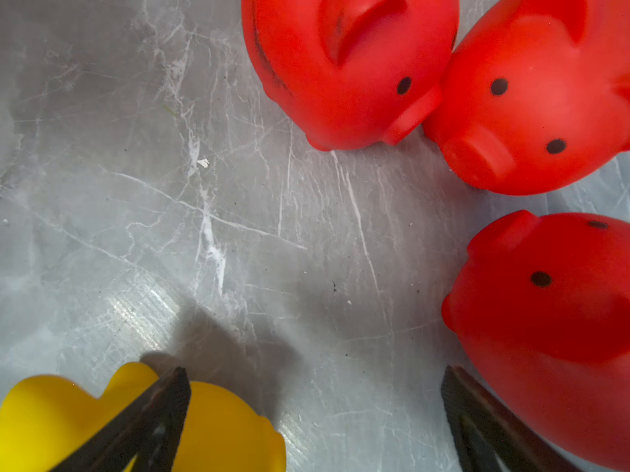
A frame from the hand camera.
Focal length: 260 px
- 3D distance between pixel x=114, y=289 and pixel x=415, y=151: 0.23 m
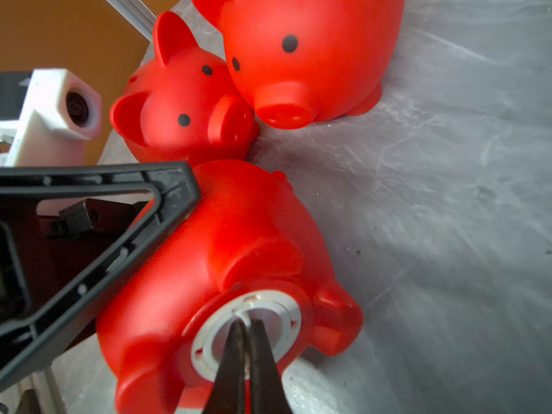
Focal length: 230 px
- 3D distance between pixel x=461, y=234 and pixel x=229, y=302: 0.11 m
